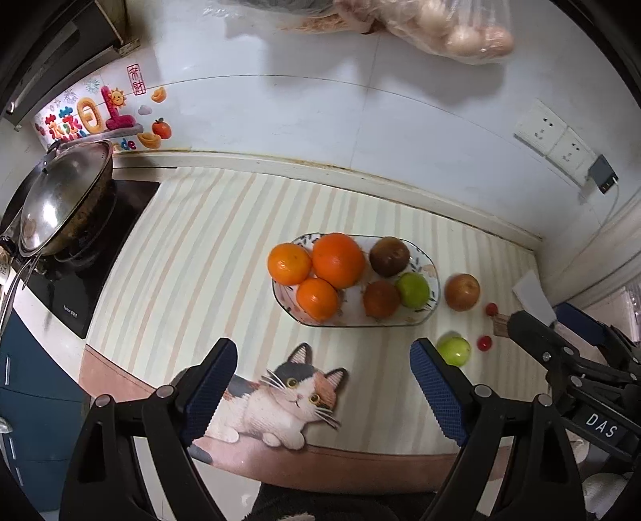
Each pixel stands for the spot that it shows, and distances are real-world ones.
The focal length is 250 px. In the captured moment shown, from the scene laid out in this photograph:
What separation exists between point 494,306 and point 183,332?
56.5 cm

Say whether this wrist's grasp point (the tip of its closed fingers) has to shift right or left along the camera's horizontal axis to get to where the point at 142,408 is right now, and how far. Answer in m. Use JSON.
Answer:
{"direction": "left", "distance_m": 0.060}

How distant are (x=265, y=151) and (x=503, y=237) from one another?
0.60m

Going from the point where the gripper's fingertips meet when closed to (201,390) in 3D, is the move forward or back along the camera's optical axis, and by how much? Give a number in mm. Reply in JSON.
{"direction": "back", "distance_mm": 56}

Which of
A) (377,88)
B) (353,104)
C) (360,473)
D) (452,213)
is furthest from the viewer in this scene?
(452,213)

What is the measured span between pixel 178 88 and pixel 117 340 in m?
0.49

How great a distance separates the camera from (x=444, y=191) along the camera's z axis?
45.7 cm

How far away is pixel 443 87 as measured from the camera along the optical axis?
26.2 centimetres

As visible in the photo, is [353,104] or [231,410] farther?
[353,104]

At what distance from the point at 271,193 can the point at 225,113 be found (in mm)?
197

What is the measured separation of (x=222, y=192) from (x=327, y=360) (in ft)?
1.29

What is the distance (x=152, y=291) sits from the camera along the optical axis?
0.37 metres

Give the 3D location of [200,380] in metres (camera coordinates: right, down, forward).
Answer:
(-0.045, 0.041, 0.078)

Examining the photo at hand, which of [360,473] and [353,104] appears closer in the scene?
[360,473]

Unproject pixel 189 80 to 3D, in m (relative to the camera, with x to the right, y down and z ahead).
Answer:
(-0.247, -0.356, 0.302)

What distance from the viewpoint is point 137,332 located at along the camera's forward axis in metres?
0.33

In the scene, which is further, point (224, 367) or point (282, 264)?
point (282, 264)

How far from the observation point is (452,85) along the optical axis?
254 mm

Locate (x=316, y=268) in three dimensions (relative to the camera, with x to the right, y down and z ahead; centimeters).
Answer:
(-0.8, -0.5, 35.2)

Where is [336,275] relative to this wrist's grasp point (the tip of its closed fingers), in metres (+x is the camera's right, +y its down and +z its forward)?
(0.019, -0.031, 0.210)

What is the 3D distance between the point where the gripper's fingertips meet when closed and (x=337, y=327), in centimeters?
22.2

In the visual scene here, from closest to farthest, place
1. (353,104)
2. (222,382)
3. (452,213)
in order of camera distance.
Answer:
(222,382) → (353,104) → (452,213)

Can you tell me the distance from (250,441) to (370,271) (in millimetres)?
336

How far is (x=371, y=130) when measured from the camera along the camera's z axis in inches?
14.77

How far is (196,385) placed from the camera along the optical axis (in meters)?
0.07

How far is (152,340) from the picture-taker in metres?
0.33

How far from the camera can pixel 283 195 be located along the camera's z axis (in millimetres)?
481
